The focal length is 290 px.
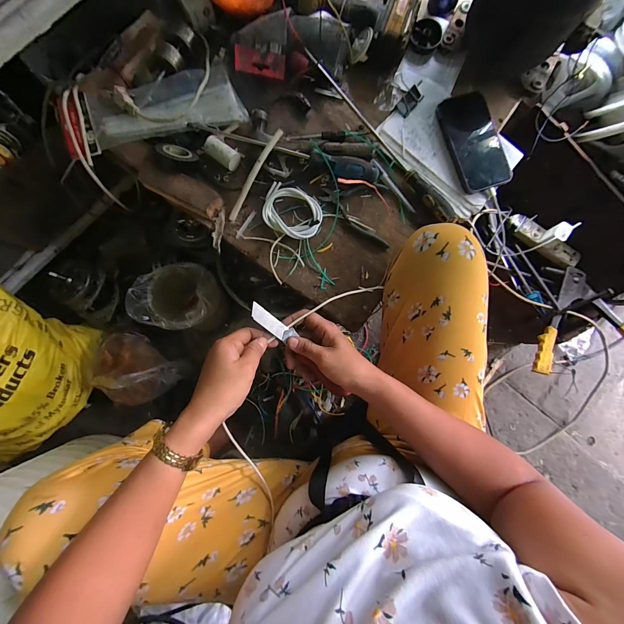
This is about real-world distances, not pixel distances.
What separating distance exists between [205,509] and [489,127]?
0.69 meters

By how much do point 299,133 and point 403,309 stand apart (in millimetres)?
347

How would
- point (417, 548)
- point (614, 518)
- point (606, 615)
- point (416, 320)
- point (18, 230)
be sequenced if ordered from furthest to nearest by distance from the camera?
point (614, 518) → point (18, 230) → point (416, 320) → point (417, 548) → point (606, 615)

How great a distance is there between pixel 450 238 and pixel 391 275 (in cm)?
9.4

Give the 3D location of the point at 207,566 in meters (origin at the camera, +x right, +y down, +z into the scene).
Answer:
(-0.123, 0.301, 0.343)

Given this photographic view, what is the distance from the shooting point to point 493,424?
77.2 cm

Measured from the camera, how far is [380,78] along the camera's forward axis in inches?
19.61

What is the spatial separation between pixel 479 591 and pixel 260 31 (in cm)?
68.6

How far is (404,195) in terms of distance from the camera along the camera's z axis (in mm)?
484

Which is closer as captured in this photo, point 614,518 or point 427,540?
point 427,540

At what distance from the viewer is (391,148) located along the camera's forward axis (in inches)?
18.93

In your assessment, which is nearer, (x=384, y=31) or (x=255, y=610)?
(x=255, y=610)

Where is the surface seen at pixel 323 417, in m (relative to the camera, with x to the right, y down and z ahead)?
(0.029, 0.275, 0.759)

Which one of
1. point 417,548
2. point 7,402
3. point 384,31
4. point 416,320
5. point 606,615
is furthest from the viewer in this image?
point 7,402

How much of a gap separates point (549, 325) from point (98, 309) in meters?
1.07

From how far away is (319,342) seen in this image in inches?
15.02

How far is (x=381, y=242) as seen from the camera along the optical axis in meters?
0.48

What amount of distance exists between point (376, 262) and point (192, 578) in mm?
479

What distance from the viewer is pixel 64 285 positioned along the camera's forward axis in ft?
2.30

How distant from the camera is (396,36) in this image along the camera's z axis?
0.45 meters

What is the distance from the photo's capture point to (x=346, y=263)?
477 millimetres

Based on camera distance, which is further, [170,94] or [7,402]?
[7,402]

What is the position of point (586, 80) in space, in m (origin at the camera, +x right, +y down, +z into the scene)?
(0.529, -0.447, 0.561)
